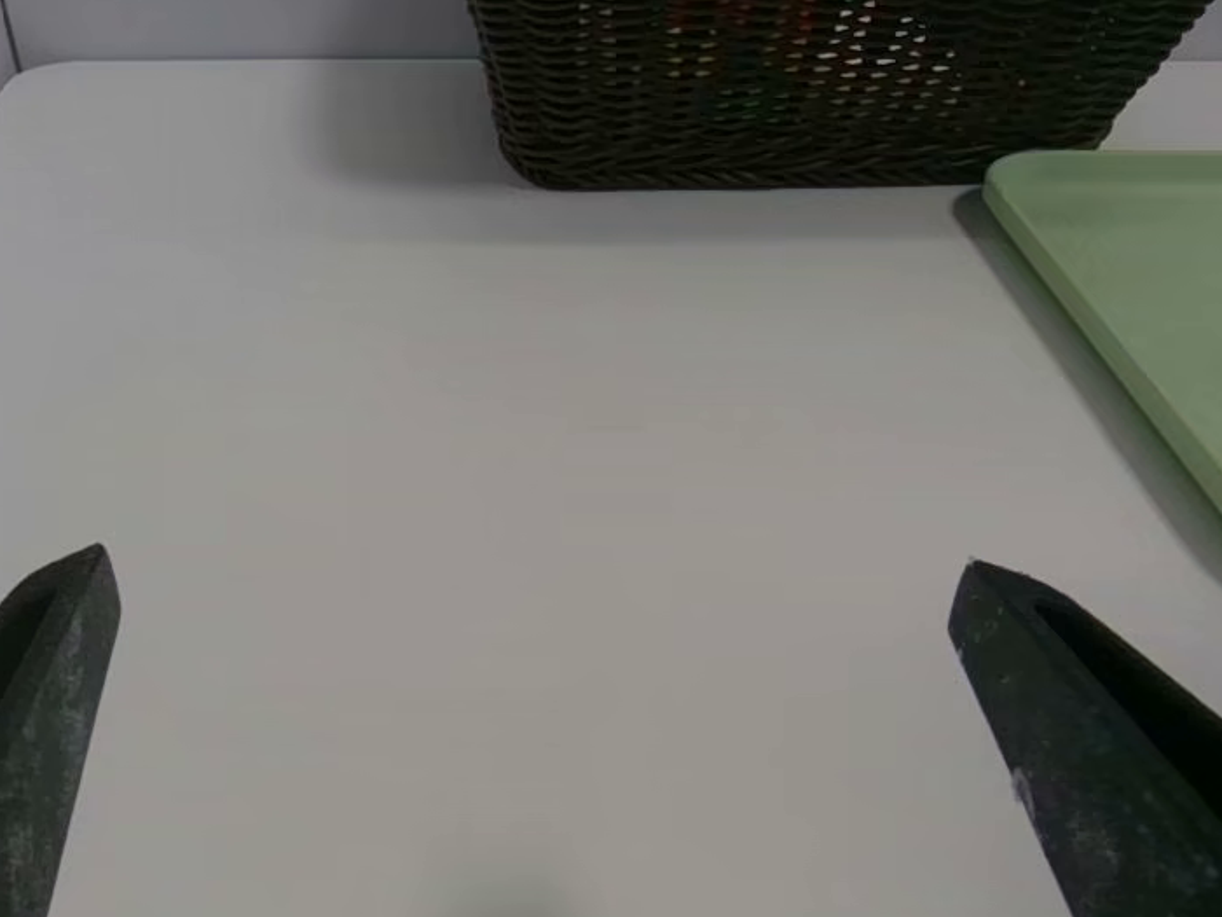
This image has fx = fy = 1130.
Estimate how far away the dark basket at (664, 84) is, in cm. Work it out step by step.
True size ≈ 24.0 cm
Opposite edges: (491, 87), (1139, 87)
Apparent size = 1139 - 491 = 648 px
Distance = focal length * true size / apparent size = 1130 * 24.0 / 648 = 41.9 cm
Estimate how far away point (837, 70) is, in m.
0.40
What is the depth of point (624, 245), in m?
0.41
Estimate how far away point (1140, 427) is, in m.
0.32
